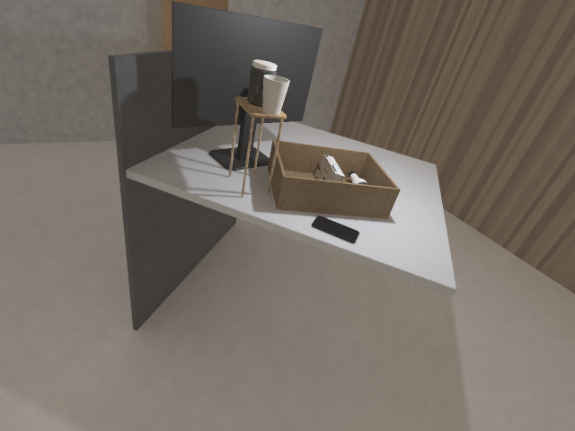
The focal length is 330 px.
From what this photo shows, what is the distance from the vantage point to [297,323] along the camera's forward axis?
1.746 m

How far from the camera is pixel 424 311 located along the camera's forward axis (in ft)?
6.599

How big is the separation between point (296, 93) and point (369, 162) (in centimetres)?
40.1

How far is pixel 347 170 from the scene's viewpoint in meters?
1.361

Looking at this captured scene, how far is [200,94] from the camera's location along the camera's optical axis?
3.545ft

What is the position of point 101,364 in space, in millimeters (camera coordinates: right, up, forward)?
(-773, -620, 1375)

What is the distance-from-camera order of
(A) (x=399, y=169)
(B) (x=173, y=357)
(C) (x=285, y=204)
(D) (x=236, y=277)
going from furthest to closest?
(D) (x=236, y=277)
(A) (x=399, y=169)
(B) (x=173, y=357)
(C) (x=285, y=204)

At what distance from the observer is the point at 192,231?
1.740 meters

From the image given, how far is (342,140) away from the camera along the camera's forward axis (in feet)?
5.832

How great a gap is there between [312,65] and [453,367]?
5.333 ft

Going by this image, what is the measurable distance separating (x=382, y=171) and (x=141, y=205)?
2.964 ft

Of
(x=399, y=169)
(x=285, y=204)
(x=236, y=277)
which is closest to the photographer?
(x=285, y=204)

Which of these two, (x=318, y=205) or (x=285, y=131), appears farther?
(x=285, y=131)

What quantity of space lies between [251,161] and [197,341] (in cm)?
88.5

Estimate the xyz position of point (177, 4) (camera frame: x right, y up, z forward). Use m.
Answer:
(-0.300, 0.577, 0.900)

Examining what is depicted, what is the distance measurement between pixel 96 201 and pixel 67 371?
1.267 m

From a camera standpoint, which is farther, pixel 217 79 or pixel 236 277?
pixel 236 277

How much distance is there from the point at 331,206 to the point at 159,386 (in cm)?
102.0

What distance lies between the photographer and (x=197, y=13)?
0.943 metres

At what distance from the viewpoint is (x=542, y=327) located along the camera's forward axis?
82.63 inches

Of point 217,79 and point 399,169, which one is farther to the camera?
point 399,169

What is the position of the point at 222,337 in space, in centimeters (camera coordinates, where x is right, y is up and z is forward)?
(-31.4, -58.7, 159.1)

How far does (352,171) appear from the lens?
132.7 cm
